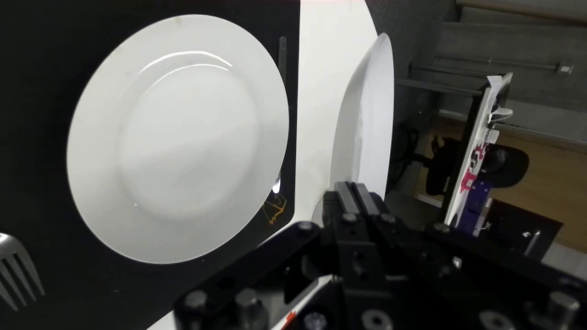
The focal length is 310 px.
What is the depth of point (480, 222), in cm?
254.1
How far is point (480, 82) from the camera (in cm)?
237.8
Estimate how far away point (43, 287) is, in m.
0.254
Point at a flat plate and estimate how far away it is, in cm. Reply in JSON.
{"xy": [181, 139], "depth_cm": 30.5}
